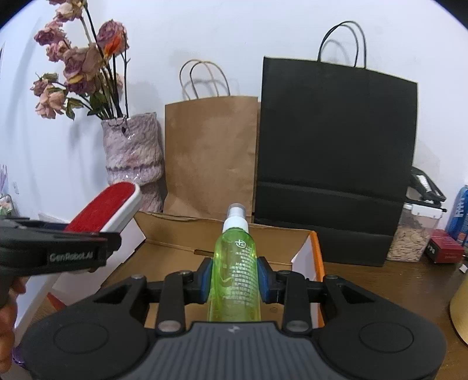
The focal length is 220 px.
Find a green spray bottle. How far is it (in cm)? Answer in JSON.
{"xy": [234, 275], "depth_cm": 11.6}
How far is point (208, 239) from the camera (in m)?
0.36
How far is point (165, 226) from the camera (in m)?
0.37
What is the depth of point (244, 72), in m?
0.36
